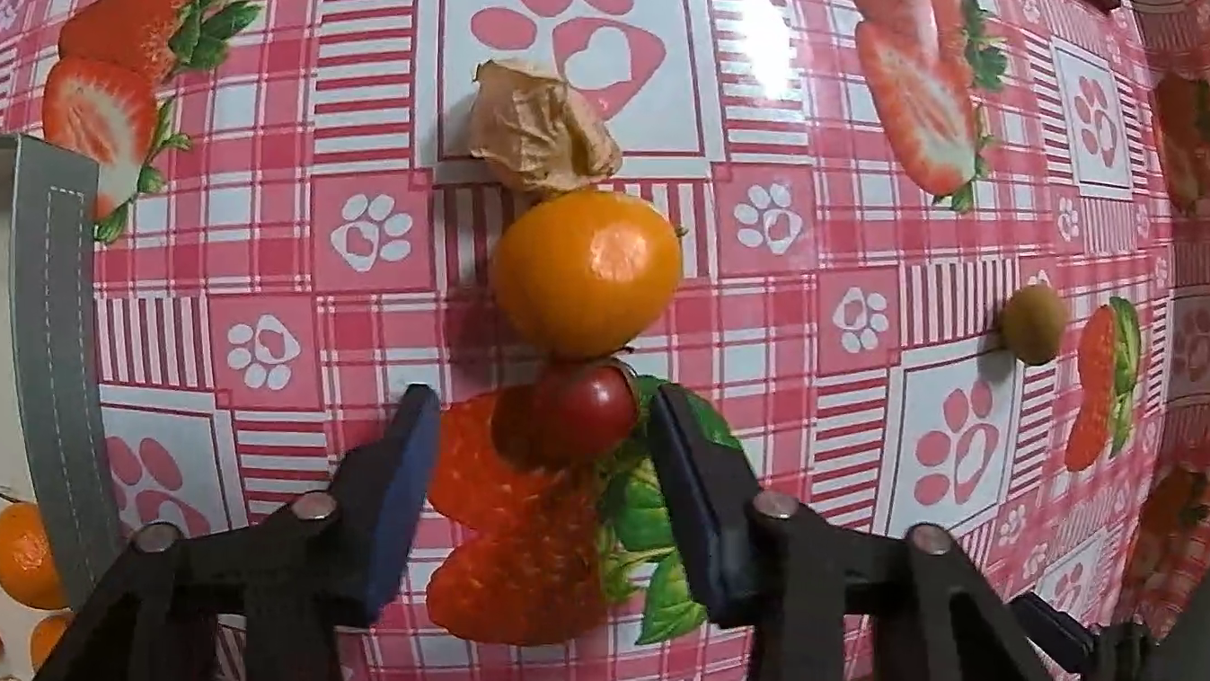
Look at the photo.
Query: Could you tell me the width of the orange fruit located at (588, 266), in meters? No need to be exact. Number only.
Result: 0.04
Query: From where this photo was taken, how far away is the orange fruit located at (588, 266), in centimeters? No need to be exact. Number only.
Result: 10
